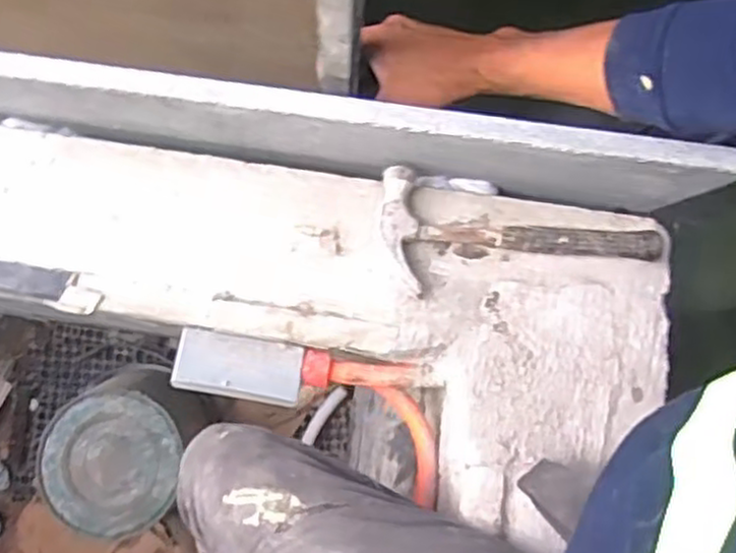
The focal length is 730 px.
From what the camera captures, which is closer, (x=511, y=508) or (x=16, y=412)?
(x=511, y=508)

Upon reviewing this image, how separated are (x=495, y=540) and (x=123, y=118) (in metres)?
0.45

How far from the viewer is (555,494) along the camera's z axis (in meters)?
0.53

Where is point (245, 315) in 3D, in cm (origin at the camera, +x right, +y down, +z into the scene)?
(-10.3, 3.2, 61.3)

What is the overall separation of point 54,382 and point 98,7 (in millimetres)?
1102

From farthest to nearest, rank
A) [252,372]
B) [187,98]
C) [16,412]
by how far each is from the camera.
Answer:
1. [16,412]
2. [252,372]
3. [187,98]

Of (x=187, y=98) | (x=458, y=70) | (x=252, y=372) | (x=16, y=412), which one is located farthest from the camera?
(x=16, y=412)

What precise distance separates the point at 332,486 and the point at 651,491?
0.27 m

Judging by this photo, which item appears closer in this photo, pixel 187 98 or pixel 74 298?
pixel 187 98

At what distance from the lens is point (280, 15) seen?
0.81 meters

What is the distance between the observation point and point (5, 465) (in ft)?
5.37

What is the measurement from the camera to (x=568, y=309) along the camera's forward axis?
64.2 centimetres

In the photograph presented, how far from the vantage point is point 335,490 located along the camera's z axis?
596mm

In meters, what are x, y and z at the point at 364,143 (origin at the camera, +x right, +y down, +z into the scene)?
(-0.003, -0.106, 0.579)

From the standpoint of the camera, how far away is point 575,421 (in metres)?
0.63

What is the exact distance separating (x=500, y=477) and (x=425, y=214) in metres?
0.22

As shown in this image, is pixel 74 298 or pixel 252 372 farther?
pixel 252 372

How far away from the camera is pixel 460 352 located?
0.63 metres

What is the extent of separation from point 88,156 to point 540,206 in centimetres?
39.7

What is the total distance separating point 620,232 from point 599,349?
100 mm

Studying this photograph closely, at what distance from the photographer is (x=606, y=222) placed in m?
0.66

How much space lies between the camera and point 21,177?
0.60 meters

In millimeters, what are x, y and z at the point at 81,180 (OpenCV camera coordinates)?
(-247, -83, 611)
